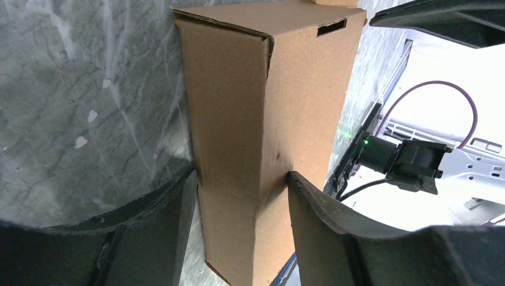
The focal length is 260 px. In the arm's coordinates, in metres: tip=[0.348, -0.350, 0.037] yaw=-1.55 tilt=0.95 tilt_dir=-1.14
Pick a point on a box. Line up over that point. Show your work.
Box: at (268, 52)
Where the gripper would land: (241, 174)
Offset right in the picture: about -0.018 m (measured parallel to the ground, though from here the point appears right of the landing spot)
Offset up in the picture: about 0.075 m
Picture right, in the arm's axes = (cos(yaw), sin(yaw)) = (cos(-1.55), sin(-1.55)) = (0.021, -1.000)
Picture up, in the arm's axes = (-sin(yaw), cos(yaw)) = (1.000, 0.021)
Move = offset right * picture right + offset up * picture up = -0.018 * (0.021, -1.000) + 0.075 * (1.000, 0.021) = (0.075, 0.020) m
New position = tip + move = (0.348, -0.350) + (0.075, 0.020) = (0.423, -0.330) m
Length of the move = sqrt(0.075^2 + 0.020^2) = 0.078 m
Lined up before moving (within 0.02 m)? 0.078 >= 0.02, so no
